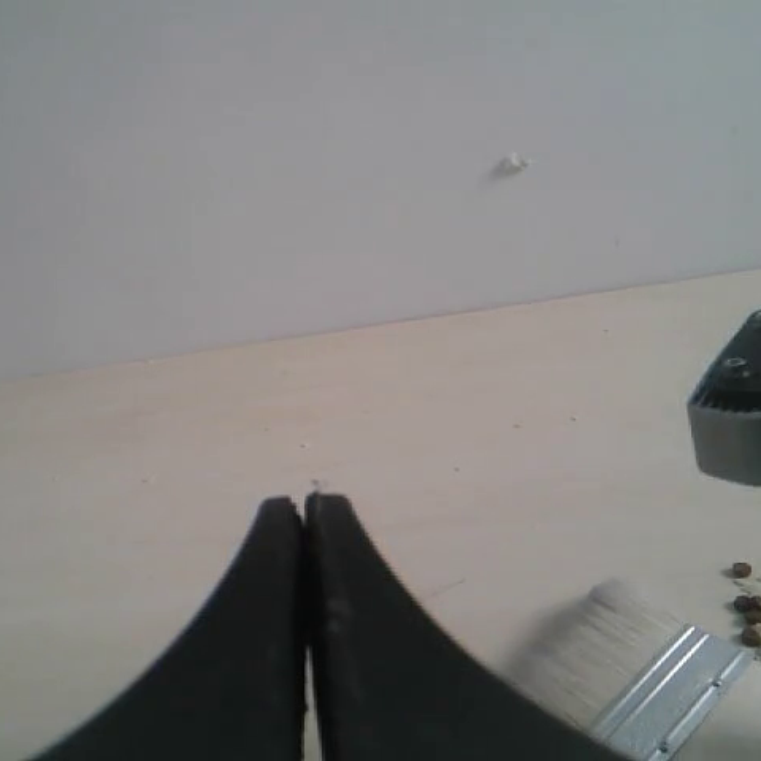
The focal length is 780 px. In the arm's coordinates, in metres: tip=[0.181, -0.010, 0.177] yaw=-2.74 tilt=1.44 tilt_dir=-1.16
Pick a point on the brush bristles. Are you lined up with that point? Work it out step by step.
Brush bristles: pixel (590, 642)
Spot straight below the gripper: below the picture
Offset right in the picture ≈ 0.105 m
Offset up in the picture ≈ 0.156 m
Picture right, in the arm's axes = (cos(yaw), sin(yaw)) = (cos(-2.74), sin(-2.74)) = (-0.920, -0.391)
Picture up, in the arm's axes = (-sin(yaw), cos(yaw)) = (0.391, -0.920)
Move = offset right × picture right + offset up × picture up = 0.105 × (-0.920, -0.391) + 0.156 × (0.391, -0.920) = (-0.036, -0.185) m
Target = tip + move = (0.181, -0.010) + (-0.036, -0.185) = (0.145, -0.195) m
Length of the move = √((-0.036)² + (-0.185)²) = 0.188 m
Lined up (within 0.02 m)? 0.188 ≥ 0.02, so no
